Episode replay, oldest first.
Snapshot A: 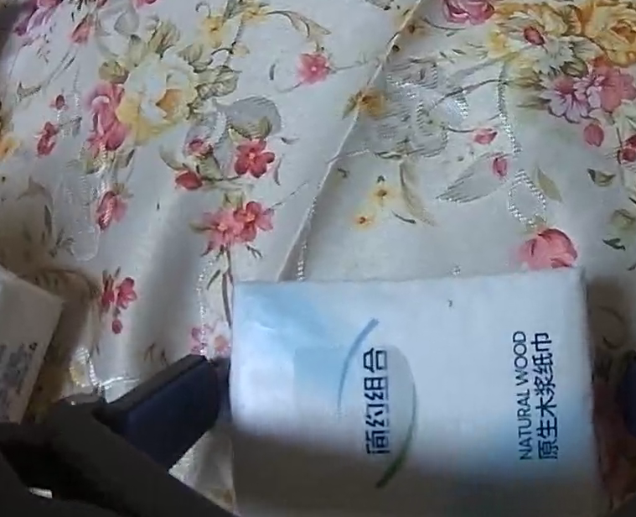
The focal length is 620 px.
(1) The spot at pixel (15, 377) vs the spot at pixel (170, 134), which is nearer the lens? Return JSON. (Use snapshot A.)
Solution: {"result": "spot at pixel (15, 377)"}
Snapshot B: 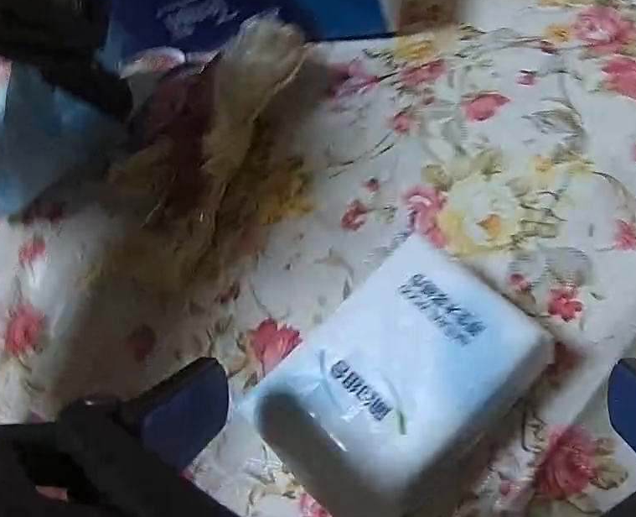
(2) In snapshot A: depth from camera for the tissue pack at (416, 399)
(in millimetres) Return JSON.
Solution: {"result_mm": 107}
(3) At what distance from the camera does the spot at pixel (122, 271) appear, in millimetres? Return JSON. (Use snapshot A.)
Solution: {"result_mm": 160}
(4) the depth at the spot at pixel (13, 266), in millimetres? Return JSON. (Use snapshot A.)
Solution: {"result_mm": 172}
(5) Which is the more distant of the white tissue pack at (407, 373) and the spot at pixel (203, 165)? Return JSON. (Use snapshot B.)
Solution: {"result": "spot at pixel (203, 165)"}
